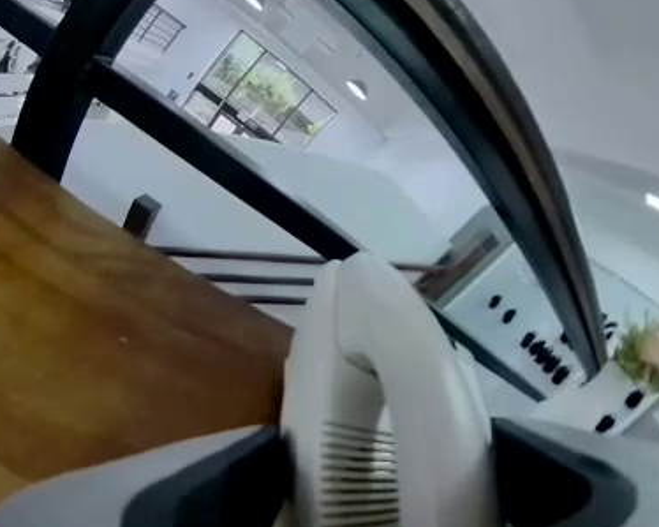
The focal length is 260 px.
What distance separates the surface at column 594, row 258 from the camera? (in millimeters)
It's roughly 2154 millimeters from the lens.
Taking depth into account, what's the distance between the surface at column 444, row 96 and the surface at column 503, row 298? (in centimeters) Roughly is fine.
That's roughly 366 centimeters.
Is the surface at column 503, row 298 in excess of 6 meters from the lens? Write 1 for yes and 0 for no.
0
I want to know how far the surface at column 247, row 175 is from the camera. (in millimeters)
Depth: 198 millimeters.
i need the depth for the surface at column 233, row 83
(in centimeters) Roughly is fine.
Depth: 437 centimeters.
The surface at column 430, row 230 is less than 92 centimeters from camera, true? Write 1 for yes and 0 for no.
0
